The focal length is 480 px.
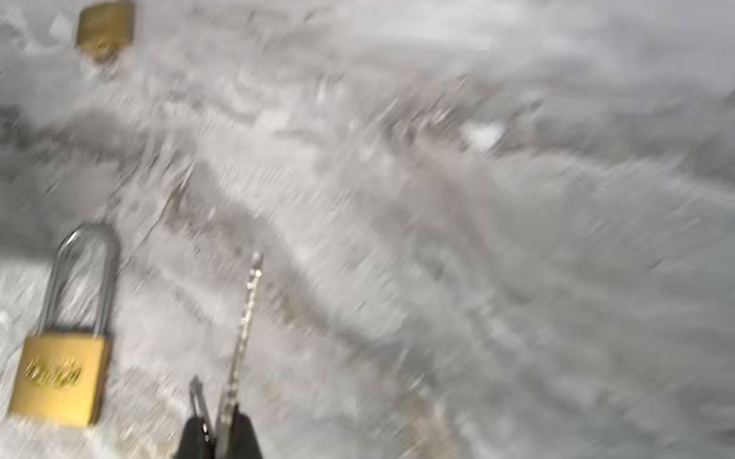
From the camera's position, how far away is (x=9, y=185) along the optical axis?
311 millimetres

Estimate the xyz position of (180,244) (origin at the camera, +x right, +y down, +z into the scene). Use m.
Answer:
(-0.121, 0.010, 0.297)

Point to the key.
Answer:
[245,326]

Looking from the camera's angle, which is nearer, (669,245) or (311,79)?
(669,245)

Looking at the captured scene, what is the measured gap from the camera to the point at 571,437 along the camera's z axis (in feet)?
0.88

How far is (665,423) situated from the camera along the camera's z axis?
0.27m

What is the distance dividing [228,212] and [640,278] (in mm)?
218

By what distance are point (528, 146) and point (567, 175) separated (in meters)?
0.02

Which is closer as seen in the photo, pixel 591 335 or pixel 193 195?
pixel 591 335

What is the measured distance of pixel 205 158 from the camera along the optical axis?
318 mm

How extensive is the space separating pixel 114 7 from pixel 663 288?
39.8 centimetres

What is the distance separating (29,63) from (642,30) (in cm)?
45.3

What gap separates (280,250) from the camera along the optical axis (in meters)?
0.30

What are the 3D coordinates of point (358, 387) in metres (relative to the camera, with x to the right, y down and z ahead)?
(-0.009, 0.076, 0.273)

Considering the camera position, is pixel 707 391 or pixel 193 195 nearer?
pixel 707 391

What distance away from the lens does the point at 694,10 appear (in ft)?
1.14

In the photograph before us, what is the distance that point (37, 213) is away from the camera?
0.30 m

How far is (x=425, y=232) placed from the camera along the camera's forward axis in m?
0.30
